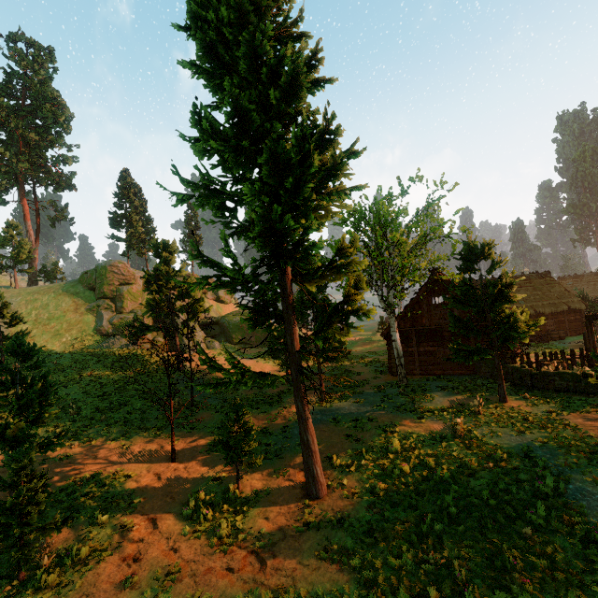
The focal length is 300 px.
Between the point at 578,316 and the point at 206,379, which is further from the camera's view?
the point at 578,316

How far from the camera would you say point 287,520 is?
1033 cm

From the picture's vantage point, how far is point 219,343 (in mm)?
37969

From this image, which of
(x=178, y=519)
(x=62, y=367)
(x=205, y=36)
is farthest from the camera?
(x=62, y=367)

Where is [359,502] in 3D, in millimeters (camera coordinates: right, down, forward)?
(2127, 7174, 10555)

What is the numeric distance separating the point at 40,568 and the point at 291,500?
305 inches

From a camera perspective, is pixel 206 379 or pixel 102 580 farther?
pixel 206 379

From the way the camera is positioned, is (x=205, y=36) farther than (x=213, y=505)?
No

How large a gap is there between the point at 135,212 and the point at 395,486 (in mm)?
49356

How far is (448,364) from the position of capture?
22.5m

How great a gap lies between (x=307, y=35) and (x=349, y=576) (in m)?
19.0

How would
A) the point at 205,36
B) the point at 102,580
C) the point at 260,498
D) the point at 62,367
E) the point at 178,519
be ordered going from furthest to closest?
the point at 62,367
the point at 260,498
the point at 178,519
the point at 205,36
the point at 102,580

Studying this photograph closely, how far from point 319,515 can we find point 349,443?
434 cm

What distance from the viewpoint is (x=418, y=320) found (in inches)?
936

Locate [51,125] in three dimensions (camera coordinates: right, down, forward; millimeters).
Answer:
(-41380, -29021, 50062)

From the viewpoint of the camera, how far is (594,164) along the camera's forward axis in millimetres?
69938

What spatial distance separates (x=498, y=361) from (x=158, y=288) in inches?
942

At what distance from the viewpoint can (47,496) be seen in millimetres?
9234

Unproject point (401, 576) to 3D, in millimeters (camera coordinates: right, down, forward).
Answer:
(2612, 7072, 7633)

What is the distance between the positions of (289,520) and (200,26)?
17.2 m

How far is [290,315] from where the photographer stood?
11547mm

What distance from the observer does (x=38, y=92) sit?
47.8 meters

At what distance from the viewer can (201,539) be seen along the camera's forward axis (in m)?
9.77
